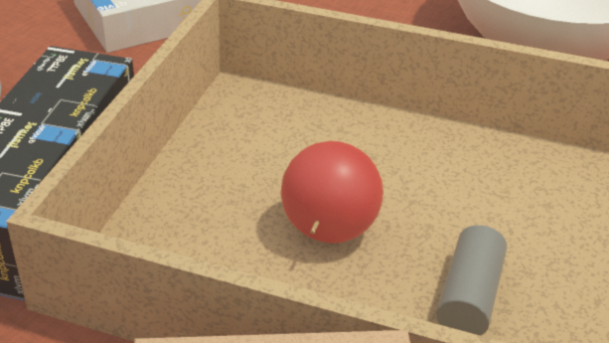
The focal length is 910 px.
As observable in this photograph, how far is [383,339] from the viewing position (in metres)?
0.451

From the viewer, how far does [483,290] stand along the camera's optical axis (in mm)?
549

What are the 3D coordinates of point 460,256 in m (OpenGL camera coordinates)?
(0.098, -0.053, -0.573)

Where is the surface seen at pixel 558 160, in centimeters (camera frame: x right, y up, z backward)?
(19.3, 0.8, -69.4)

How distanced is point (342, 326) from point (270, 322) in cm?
4.2

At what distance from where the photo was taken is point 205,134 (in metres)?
0.709

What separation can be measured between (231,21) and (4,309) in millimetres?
302

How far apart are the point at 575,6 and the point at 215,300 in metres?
0.525

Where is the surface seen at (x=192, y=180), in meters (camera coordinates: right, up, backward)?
(-0.082, -0.007, -0.666)

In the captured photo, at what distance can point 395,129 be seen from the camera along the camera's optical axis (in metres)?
0.719

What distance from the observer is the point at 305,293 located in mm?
486

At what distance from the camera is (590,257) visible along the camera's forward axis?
0.615m

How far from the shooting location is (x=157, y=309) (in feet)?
1.726

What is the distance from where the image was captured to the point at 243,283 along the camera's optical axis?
49.0 centimetres

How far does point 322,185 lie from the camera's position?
0.575m
